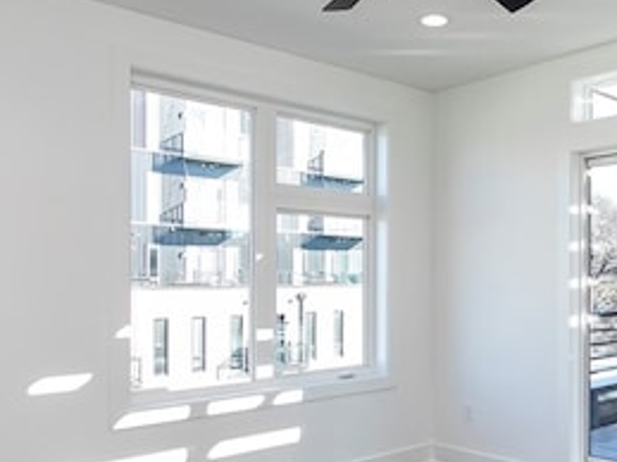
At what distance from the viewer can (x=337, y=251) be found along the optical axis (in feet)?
16.4

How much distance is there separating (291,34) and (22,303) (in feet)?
6.83

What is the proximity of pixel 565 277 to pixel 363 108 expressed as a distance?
184 centimetres

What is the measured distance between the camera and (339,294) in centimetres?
501

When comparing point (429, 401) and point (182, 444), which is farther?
point (429, 401)

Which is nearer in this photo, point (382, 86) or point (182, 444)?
point (182, 444)

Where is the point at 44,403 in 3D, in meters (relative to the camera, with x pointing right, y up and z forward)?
(-1.27, -0.87, 3.66)

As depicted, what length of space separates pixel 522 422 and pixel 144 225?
2738 mm

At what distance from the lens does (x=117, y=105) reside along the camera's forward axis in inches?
157

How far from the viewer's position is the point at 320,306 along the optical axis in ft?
16.1

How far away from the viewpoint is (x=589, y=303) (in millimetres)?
4315

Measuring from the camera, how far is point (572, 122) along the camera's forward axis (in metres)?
4.34

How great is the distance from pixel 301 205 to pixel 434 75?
4.35ft

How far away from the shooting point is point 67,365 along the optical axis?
3.73 m

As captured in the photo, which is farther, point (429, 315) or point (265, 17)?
point (429, 315)

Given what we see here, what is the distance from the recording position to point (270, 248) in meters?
4.58

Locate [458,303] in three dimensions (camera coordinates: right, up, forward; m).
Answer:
(1.14, -0.55, 5.06)

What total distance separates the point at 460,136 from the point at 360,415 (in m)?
2.16

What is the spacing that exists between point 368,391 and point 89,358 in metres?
1.92

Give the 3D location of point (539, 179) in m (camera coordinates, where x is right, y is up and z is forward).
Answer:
(1.57, 0.34, 4.53)

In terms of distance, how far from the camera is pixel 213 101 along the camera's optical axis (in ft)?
14.8
